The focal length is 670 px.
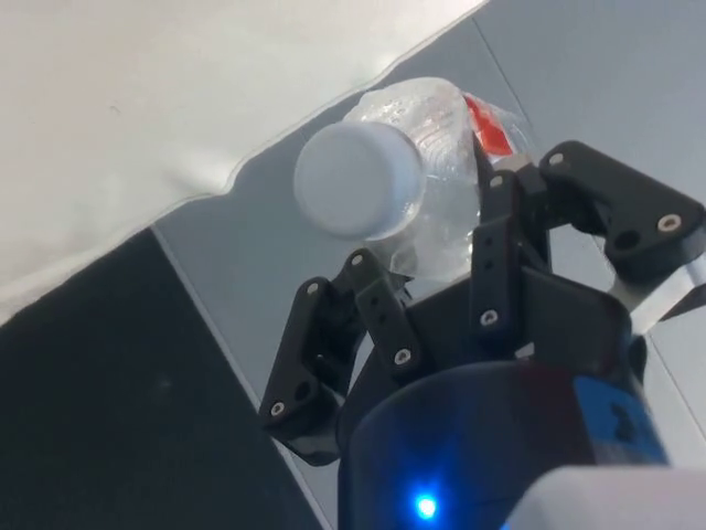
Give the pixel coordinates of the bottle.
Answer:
(425,183)

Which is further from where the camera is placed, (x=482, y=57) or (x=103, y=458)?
(x=482, y=57)

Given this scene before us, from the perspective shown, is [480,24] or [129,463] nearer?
[129,463]

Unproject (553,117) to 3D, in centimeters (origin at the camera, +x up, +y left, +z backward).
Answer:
(29.0, -36.1, -122.9)

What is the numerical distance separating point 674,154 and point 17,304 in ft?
3.508

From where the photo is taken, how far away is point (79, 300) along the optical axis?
46.68 inches

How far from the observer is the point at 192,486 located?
1.210 metres

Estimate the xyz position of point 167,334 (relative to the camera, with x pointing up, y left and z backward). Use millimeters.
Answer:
(-111, 366, -1309)

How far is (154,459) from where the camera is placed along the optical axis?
1.174 metres

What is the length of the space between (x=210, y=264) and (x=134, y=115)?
0.967 metres

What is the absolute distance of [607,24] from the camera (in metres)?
1.181

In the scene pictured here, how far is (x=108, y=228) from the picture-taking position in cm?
71.8

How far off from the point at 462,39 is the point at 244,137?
734 millimetres

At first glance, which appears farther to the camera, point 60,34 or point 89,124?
point 89,124

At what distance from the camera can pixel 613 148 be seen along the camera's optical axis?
121.1 centimetres

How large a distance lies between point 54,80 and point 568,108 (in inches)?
41.24

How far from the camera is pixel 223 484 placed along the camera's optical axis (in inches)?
49.54

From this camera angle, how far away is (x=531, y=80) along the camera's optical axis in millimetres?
1231
